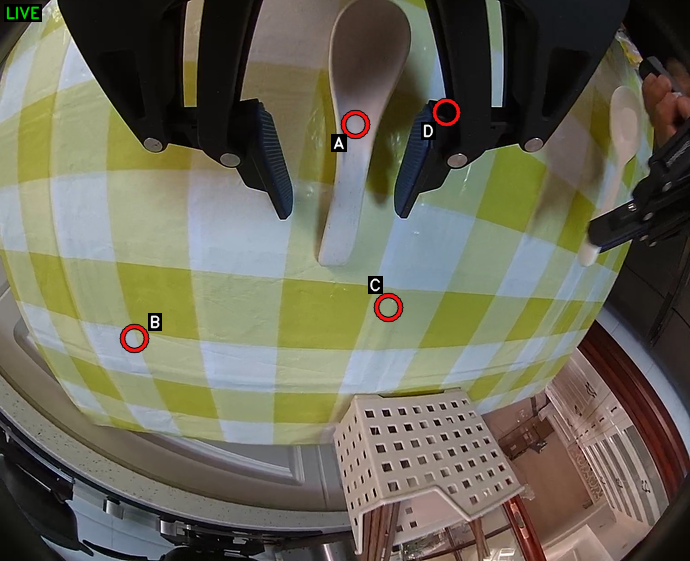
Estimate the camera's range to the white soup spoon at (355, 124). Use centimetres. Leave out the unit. 10
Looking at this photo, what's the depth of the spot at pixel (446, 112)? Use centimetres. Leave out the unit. 6
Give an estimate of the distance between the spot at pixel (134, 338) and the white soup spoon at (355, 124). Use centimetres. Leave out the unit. 21
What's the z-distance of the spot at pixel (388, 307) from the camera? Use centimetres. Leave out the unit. 18
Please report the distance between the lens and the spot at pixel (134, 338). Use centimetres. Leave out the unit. 15
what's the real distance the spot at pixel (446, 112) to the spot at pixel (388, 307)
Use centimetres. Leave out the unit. 14
